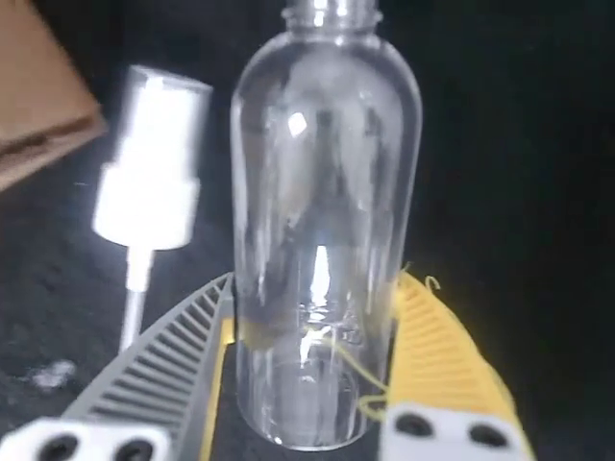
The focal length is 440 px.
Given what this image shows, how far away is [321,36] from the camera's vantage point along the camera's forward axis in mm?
111

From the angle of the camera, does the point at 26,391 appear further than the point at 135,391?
Yes

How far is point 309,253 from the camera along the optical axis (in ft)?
0.385

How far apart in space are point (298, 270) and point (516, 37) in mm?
85

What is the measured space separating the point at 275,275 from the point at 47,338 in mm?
96

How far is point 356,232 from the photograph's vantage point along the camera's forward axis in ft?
0.387

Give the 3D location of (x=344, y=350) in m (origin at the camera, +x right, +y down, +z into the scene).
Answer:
(0.014, 0.036, 0.124)

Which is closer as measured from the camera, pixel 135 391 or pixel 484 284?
pixel 135 391

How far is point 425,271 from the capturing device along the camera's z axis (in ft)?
0.465

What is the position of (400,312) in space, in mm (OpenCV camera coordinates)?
(31, 27, 131)

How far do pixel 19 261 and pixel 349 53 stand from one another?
0.126m

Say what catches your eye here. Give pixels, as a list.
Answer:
- cardboard box (38, 96)
- clear bottle (322, 192)

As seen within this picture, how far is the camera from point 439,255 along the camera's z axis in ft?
0.454

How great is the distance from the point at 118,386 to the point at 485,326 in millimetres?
115

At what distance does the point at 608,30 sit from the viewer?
0.114 meters

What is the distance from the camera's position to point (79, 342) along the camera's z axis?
15.8cm

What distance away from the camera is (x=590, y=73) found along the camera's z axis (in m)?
0.119
